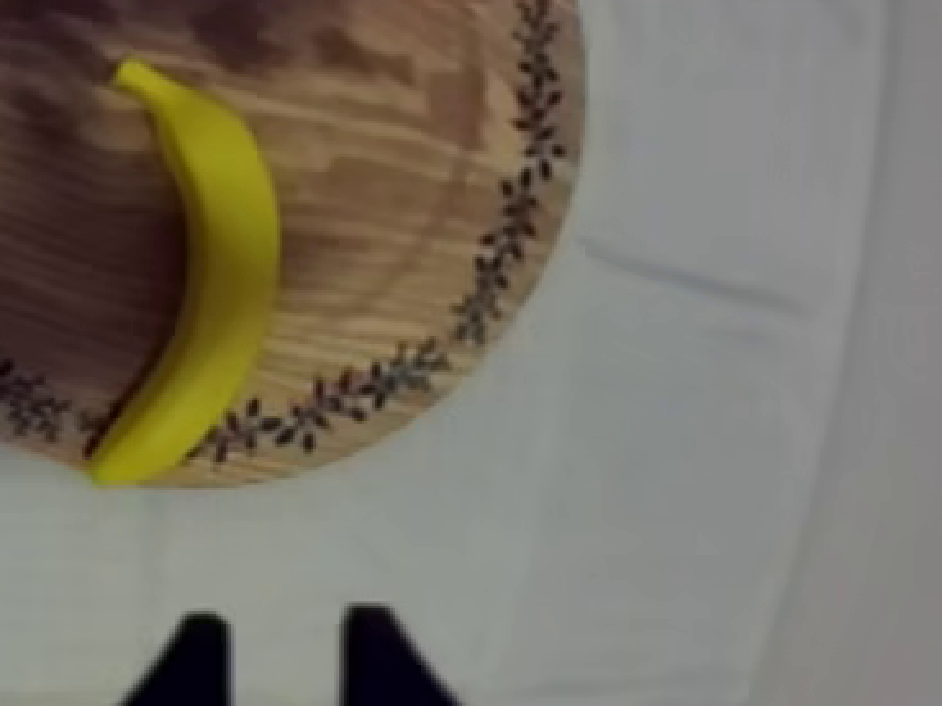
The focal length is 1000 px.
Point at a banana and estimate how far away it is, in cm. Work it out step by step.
Pixel: (180, 404)
Opposite edges: (181, 462), (201, 93)
Size in pixels = sqrt((201 - 181)^2 + (462 - 93)^2) = 370 px
True size: about 12.5 cm
Depth = focal length * true size / size in pixels = 1000 * 12.5 / 370 = 33.8 cm
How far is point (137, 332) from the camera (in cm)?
35.4
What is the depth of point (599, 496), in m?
0.46
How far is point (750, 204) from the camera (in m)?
0.45
